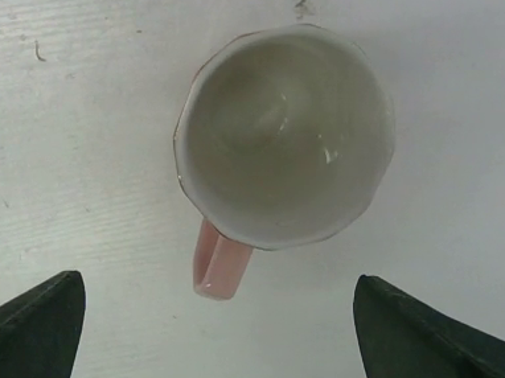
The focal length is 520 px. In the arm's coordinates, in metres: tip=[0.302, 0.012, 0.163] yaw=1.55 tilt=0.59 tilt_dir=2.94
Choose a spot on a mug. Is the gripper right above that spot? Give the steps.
Mug: pixel (286, 135)
Going straight down, the gripper lands at: (208, 229)
Offset right in the picture ≈ 0.054 m
Offset up in the picture ≈ 0.019 m
Picture right, in the arm's axes = (cos(yaw), sin(yaw)) = (cos(1.55), sin(1.55)) = (0.021, 1.000)
Picture up, in the arm's axes = (-sin(yaw), cos(yaw)) = (-1.000, 0.021)
Move = offset right × picture right + offset up × picture up = 0.054 × (0.021, 1.000) + 0.019 × (-1.000, 0.021) = (-0.018, 0.054) m
Target = tip + move = (0.302, 0.012) + (-0.018, 0.054) = (0.284, 0.066) m
Length of the move = √((-0.018)² + 0.054²) = 0.057 m
Lined up (within 0.02 m)? 0.057 ≥ 0.02, so no
